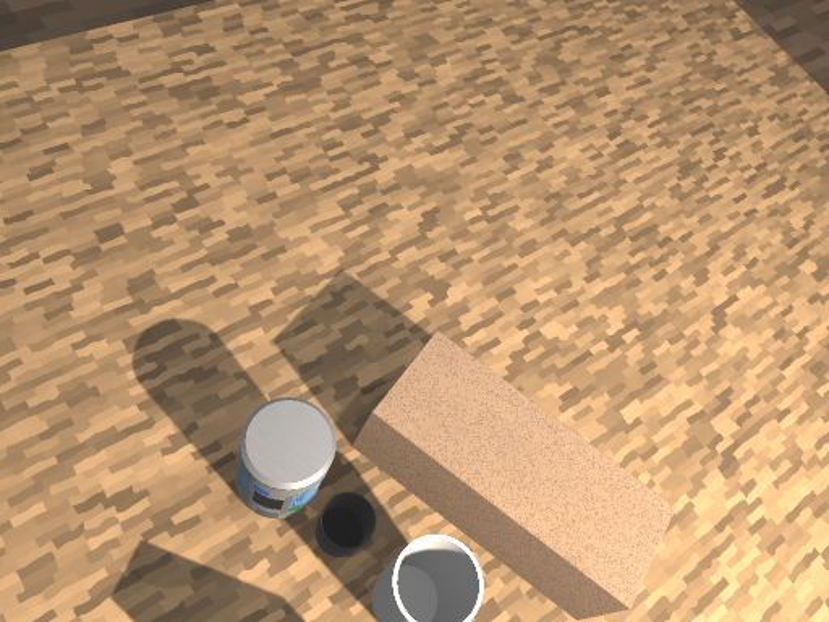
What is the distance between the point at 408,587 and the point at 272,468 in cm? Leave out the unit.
18
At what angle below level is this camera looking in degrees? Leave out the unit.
58
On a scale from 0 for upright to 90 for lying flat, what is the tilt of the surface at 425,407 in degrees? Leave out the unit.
90
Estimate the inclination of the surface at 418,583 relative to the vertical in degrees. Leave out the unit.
90
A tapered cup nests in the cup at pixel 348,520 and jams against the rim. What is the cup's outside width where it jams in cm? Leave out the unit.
4
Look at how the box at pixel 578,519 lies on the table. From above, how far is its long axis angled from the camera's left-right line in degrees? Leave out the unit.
34
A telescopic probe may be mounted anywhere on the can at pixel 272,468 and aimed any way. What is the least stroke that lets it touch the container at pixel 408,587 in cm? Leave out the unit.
8
